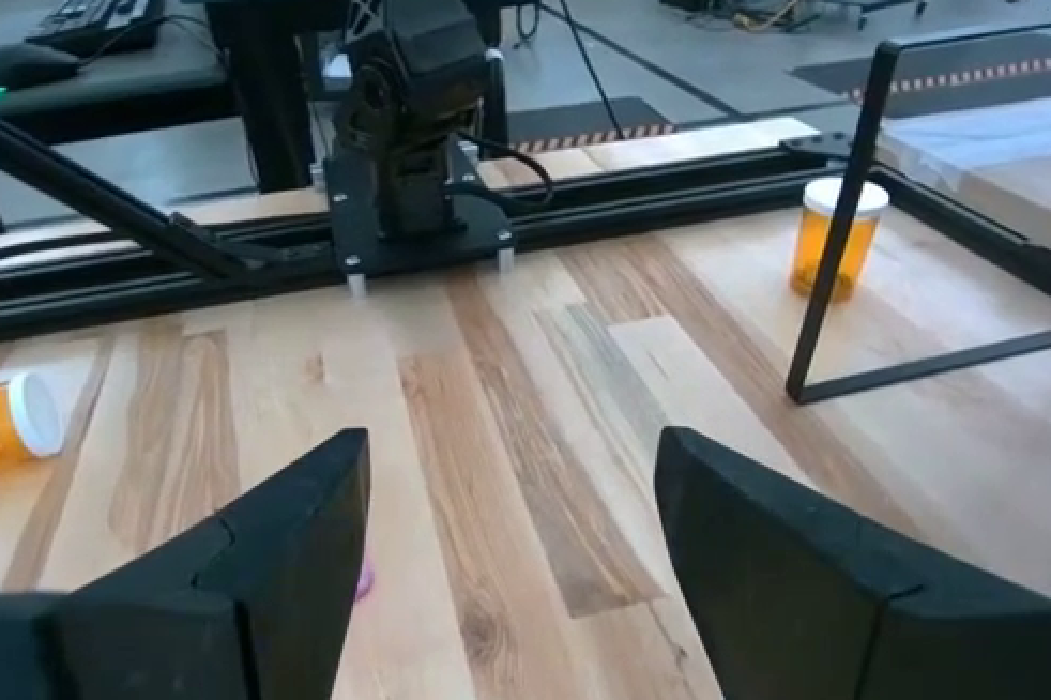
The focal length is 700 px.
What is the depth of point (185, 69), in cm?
76.8
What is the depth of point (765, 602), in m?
0.076
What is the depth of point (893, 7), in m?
3.965
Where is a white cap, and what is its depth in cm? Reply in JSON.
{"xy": [37, 422], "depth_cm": 35.9}
